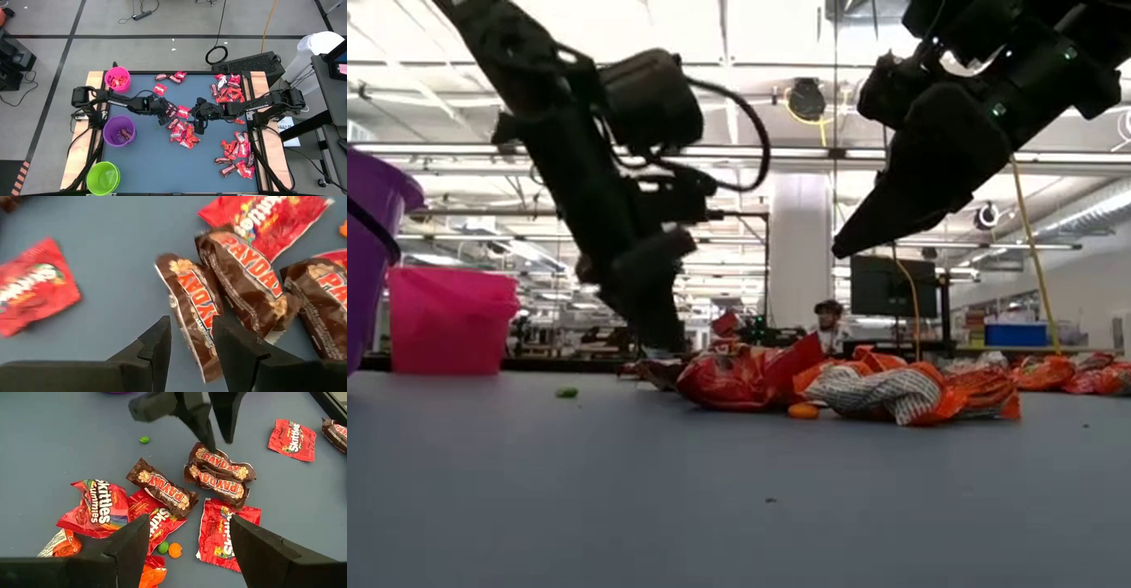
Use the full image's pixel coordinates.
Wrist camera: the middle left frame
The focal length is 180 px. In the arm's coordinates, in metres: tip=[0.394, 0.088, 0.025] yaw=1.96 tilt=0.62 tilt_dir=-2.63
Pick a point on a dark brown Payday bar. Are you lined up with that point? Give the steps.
Dark brown Payday bar: pixel (192, 305)
Where the gripper would land if it went straight down: (190, 327)
Offset right in the picture ≈ 0.001 m
Offset up in the picture ≈ 0.016 m
Picture right, in the arm's axes = (cos(yaw), sin(yaw)) = (cos(1.96), sin(1.96)) = (-0.379, 0.925)
Picture up, in the arm's axes = (-sin(yaw), cos(yaw)) = (-0.925, -0.379)
Move = offset right × picture right + offset up × picture up = 0.001 × (-0.379, 0.925) + 0.016 × (-0.925, -0.379) = (-0.015, -0.005) m
Goal = tip + move = (0.394, 0.088) + (-0.015, -0.005) = (0.379, 0.083) m
Distance to move = √((-0.015)² + (-0.005)²) = 0.016 m
Lined up (within 0.02 m)? 0.016 < 0.02, so yes
